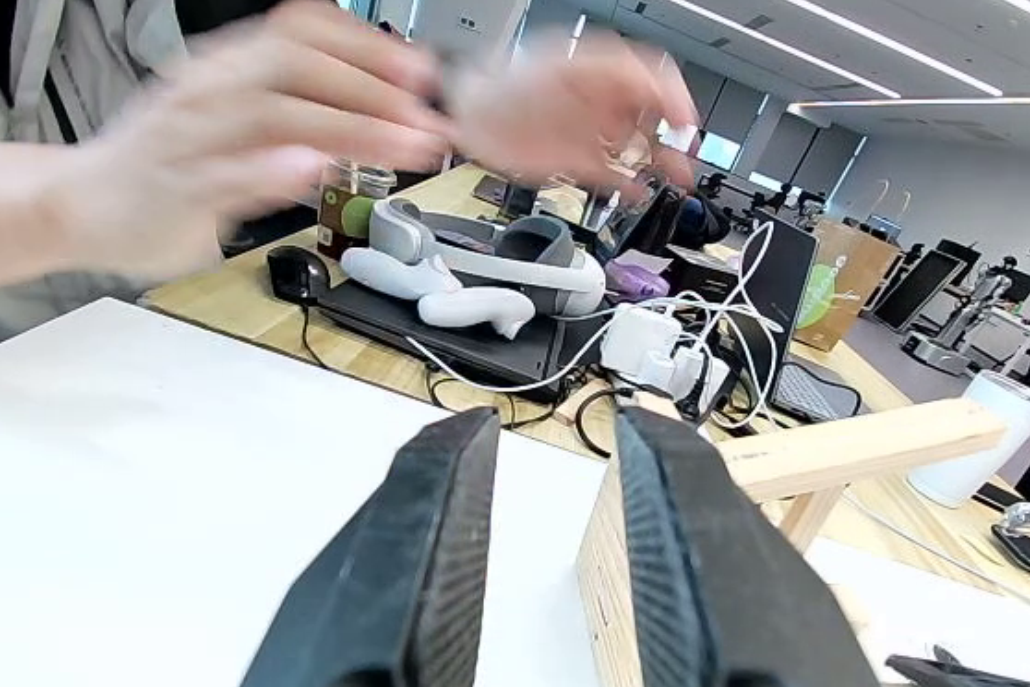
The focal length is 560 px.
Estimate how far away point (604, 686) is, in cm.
31.5
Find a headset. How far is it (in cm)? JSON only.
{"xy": [547, 248], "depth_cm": 71.9}
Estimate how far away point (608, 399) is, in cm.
67.3
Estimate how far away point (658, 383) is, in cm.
64.4
